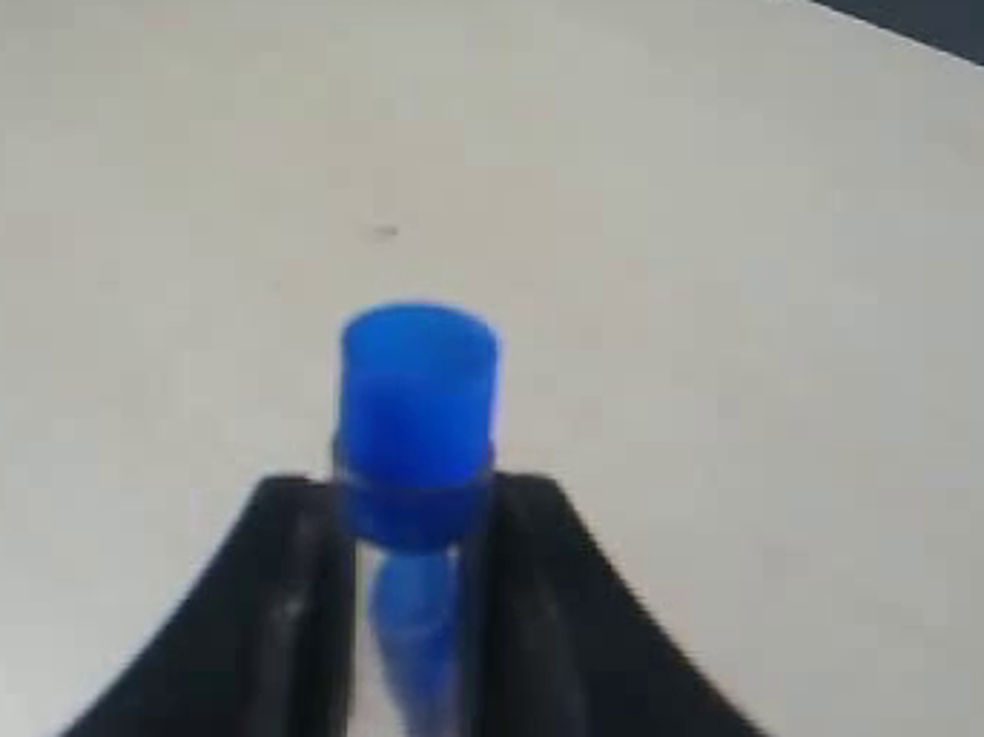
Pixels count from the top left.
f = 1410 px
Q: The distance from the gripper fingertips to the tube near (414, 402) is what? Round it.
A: Roughly 3 centimeters.
